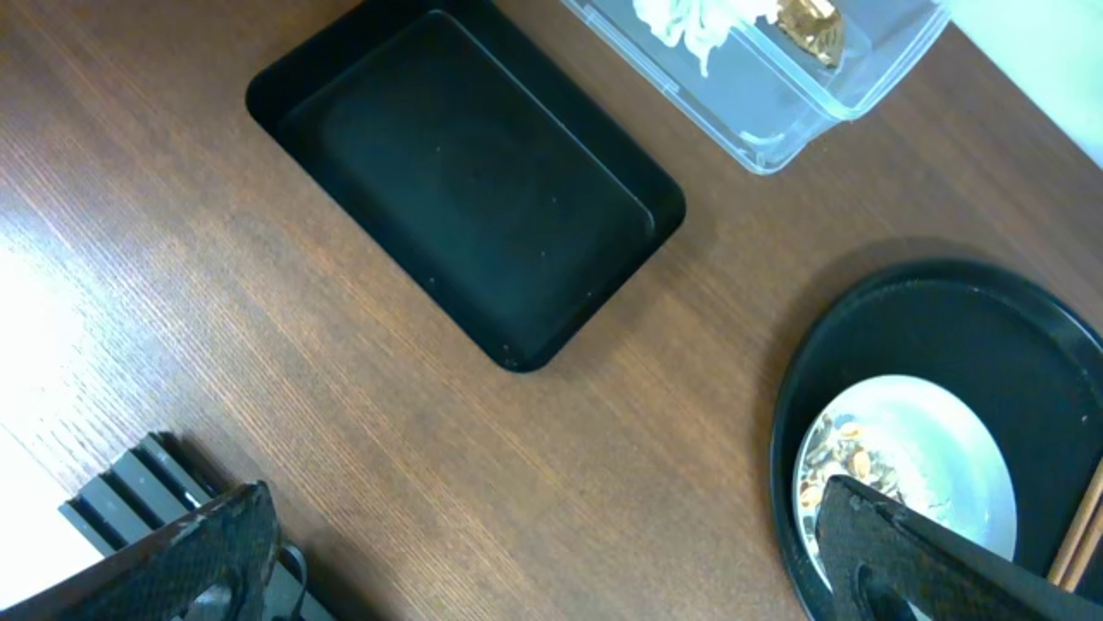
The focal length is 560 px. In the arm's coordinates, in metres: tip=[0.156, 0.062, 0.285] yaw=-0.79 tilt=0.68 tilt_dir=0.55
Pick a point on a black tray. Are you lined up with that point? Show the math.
Black tray: at (469, 156)
Spot straight below the gripper: (467, 446)
Gap right in the picture ≈ -0.008 m
Gap up in the picture ≈ 0.215 m
Picture right, in the arm's axes = (cos(yaw), sin(yaw)) = (cos(-0.79), sin(-0.79)) = (0.704, -0.710)
Picture up, in the arm's axes = (-sin(yaw), cos(yaw)) = (0.710, 0.704)
Move = gap right × picture right + gap up × picture up = -0.008 × (0.704, -0.710) + 0.215 × (0.710, 0.704) = (0.147, 0.157) m
New position = tip + move = (0.156, 0.062) + (0.147, 0.157) = (0.303, 0.219) m
Distance to move = √(0.147² + 0.157²) = 0.215 m
Lined up (within 0.02 m)? 0.215 ≥ 0.02, so no
